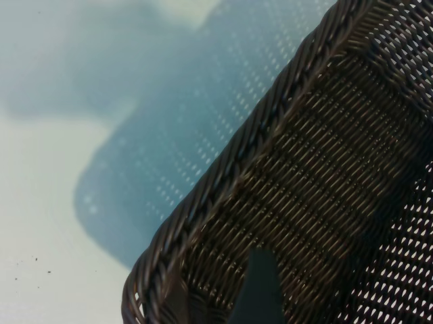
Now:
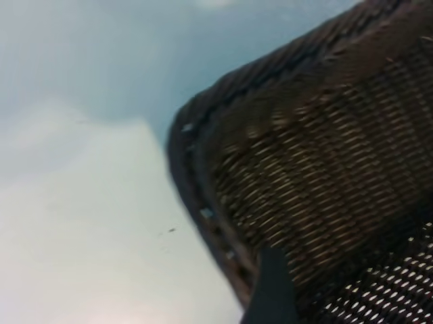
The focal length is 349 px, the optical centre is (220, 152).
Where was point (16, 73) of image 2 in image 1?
out of view
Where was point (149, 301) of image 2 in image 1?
out of view
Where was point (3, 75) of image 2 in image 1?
out of view
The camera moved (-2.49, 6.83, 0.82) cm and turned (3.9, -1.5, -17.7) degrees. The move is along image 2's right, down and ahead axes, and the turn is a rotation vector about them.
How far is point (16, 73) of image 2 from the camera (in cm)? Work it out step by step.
Match in image 1: out of view, so can't triangulate
Depth ≈ 24.1 cm
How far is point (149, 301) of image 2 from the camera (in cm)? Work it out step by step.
Match in image 1: out of view, so can't triangulate
Depth ≈ 26.2 cm
